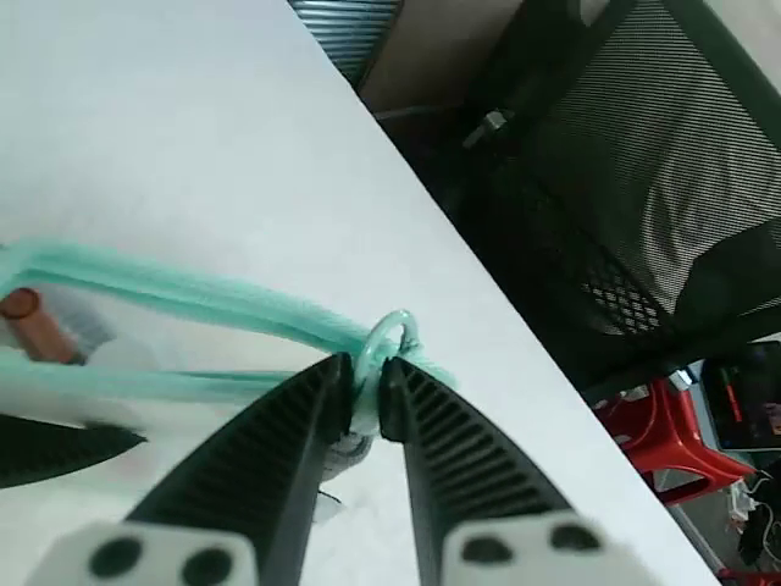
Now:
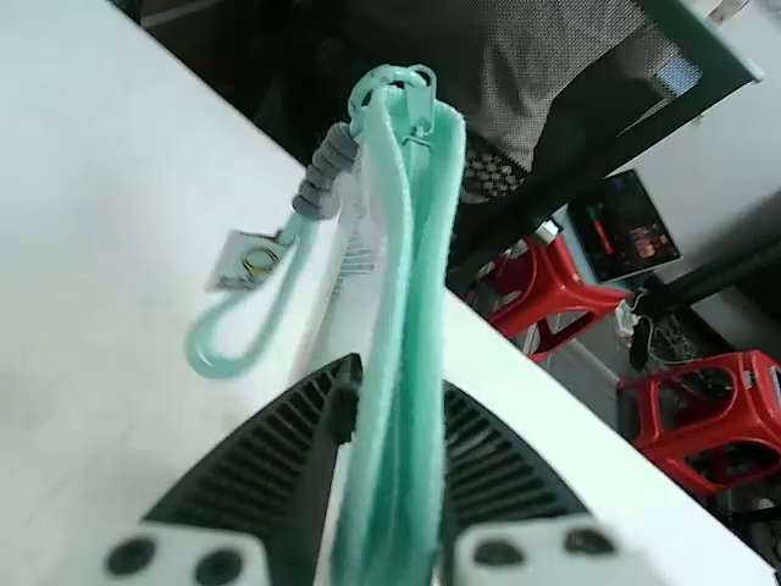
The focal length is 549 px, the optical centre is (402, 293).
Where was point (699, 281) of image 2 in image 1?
out of view
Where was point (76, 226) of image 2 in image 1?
[383, 289]
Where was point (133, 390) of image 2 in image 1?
hidden
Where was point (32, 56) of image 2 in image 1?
[379, 162]
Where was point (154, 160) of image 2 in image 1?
[439, 253]
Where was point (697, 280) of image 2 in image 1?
out of view
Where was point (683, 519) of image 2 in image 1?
out of view
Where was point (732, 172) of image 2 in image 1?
out of view
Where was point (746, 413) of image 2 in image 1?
out of view
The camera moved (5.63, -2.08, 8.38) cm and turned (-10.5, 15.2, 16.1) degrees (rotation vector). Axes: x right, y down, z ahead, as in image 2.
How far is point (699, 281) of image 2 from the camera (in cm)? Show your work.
In image 1: out of view, so can't triangulate
Estimated depth ~ 224.7 cm
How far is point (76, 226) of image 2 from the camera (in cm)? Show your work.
In image 1: (383, 289)
Lens distortion: small
Corrected for the turn = (383, 289) rotated by (10.5, -15.2, -16.1) degrees = (217, 213)
Parallax in x = 217 - 76 = 141 px
Pixels from centre = 217 - 402 = -185 px
Depth = (focal length * move right - pixels from centre * move ahead) / parallax = (549 * 5.63 - (-185) * 8.38) / 141 = (3090.87 - (-1550.3)) / 141 = 4641.17 / 141 = 32.9 cm
